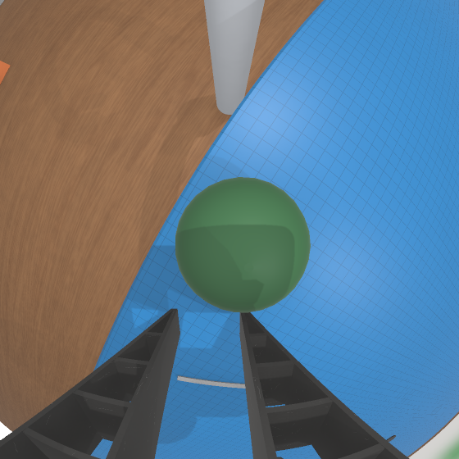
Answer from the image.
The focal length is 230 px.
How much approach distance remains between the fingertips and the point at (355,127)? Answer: About 1.1cm.
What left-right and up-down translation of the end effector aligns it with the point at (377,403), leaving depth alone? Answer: 17.5cm right, 14.5cm down.
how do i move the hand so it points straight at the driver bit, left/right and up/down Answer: 0.2cm left, 6.5cm down.
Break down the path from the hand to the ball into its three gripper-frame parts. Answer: 1.4cm right, 5.5cm up, 4.3cm back.
